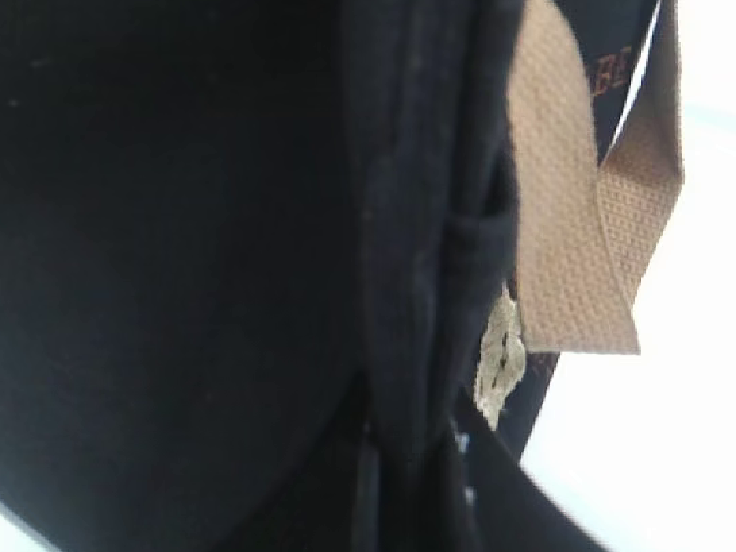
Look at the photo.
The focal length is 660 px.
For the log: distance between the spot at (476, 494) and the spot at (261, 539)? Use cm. 2.5 centimetres
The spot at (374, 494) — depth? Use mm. 83 millimetres
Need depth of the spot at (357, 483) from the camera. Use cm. 8.3 centimetres
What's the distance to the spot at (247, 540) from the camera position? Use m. 0.072 metres
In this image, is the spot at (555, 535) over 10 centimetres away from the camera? No
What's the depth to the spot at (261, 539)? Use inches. 2.8 inches
